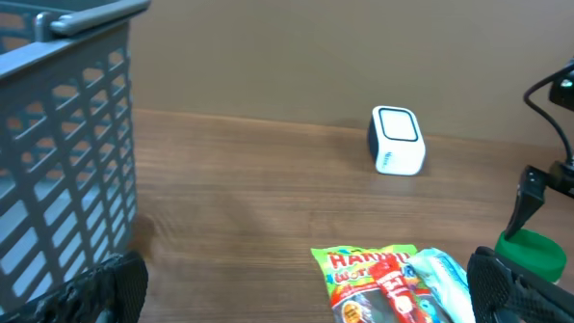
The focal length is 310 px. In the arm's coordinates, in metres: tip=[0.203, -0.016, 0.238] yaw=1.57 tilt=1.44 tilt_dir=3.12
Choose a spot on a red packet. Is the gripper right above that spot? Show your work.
Red packet: at (386, 274)
Spot straight below the gripper: below the image
Error right in the image ≈ 0.122 m
Error up in the image ≈ 0.158 m
Image right, in the arm's axes = (cos(yaw), sin(yaw)) = (cos(1.57), sin(1.57)) = (0.001, 1.000)
Image up, in the arm's axes = (-sin(yaw), cos(yaw)) = (-1.000, 0.001)
Move = error right × image right + error up × image up = 0.122 × (0.001, 1.000) + 0.158 × (-1.000, 0.001) = (-0.158, 0.122) m
Target = tip + move = (0.203, -0.016) + (-0.158, 0.122) = (0.045, 0.106) m
Length of the move = √((-0.158)² + 0.122²) = 0.200 m
Lined up (within 0.02 m)? 0.200 ≥ 0.02, so no
